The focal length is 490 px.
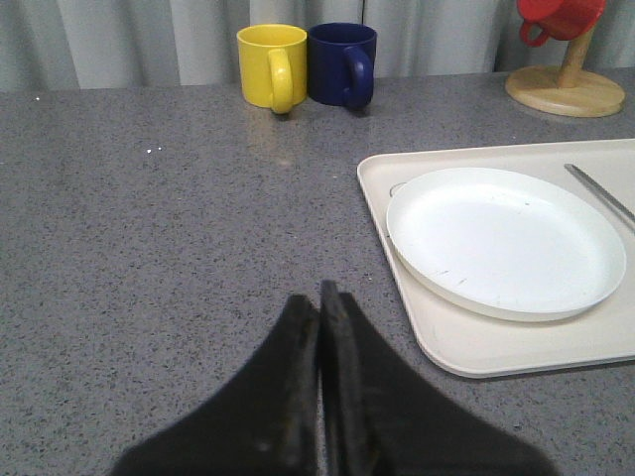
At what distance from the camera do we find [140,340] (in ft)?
1.084

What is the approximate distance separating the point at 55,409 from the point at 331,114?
0.437 metres

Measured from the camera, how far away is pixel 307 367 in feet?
0.308

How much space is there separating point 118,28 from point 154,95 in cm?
9.4

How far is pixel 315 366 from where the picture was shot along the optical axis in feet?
0.340

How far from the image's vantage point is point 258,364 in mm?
87

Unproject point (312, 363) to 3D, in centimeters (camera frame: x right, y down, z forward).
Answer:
(-0.1, 3.0, 10.0)

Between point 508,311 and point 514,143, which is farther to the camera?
point 514,143

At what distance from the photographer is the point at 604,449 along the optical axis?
0.895ft

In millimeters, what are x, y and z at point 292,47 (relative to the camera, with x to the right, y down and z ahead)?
(-31, -200, 579)

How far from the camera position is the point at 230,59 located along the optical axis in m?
0.683

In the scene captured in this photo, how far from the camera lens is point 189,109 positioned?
0.619 meters

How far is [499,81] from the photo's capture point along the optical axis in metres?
0.695

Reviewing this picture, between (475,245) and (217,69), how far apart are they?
447 mm

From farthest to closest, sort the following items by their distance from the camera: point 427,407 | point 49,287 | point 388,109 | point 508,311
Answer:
point 388,109
point 49,287
point 508,311
point 427,407

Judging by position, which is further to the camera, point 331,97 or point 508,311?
point 331,97

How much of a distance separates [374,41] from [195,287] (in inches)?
15.18

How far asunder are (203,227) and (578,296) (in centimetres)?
30.3

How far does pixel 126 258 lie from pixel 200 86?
35.3 centimetres

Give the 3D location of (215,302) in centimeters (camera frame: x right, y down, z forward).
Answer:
(-7.5, 6.4, 35.7)

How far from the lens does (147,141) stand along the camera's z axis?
21.77 inches

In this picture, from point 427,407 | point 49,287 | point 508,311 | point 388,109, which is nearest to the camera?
point 427,407

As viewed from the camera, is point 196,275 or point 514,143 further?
point 514,143
